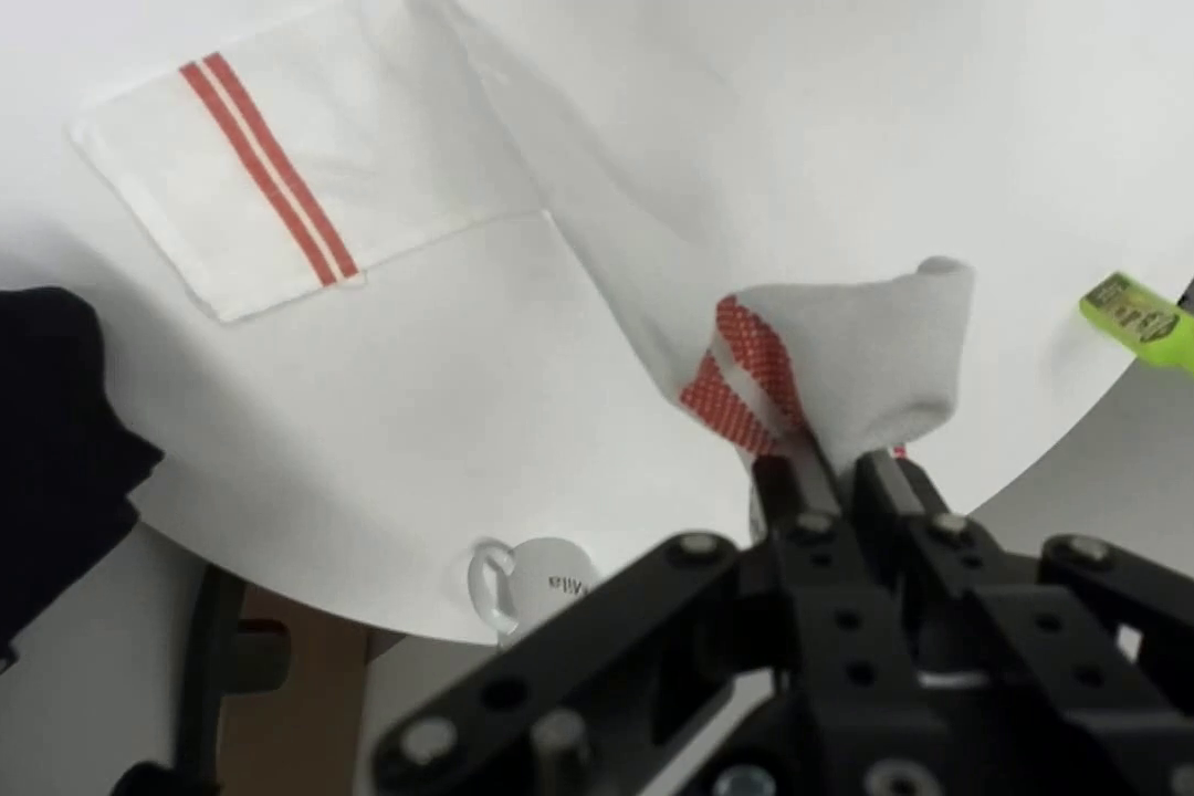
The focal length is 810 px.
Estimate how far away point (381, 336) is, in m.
0.552
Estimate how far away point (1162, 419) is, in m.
1.050
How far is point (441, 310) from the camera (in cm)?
54.9
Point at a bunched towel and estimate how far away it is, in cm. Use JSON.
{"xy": [884, 343], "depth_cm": 16.7}
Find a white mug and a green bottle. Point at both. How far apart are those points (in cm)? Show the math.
White mug: pixel (542, 579), depth ≈ 65.6 cm
Green bottle: pixel (1149, 321), depth ≈ 61.1 cm
Gap in the image plane ≈ 50.8 cm
Depth gap = 65.6 − 61.1 = 4.5 cm
Total distance = √(gap in the image plane² + depth gap²) = √(50.8² + 4.5²) = 51.0 cm
